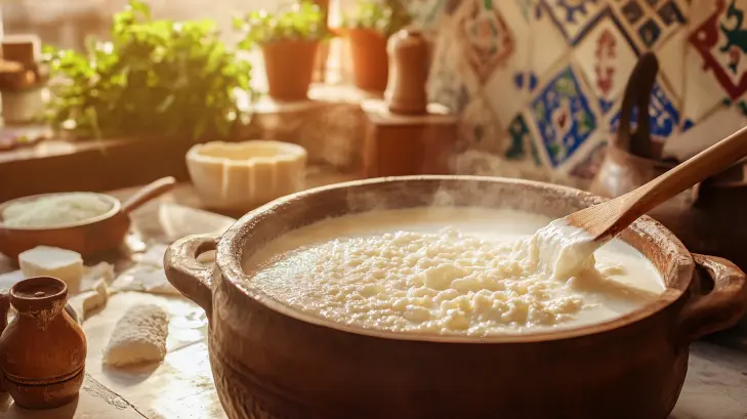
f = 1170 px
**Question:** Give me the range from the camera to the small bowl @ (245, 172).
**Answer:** 1150mm

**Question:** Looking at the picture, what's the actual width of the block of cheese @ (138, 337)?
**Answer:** 44mm

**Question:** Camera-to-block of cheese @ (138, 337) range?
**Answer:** 877mm

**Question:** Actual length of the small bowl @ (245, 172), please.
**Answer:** 116mm

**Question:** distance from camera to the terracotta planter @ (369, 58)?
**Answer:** 1471mm

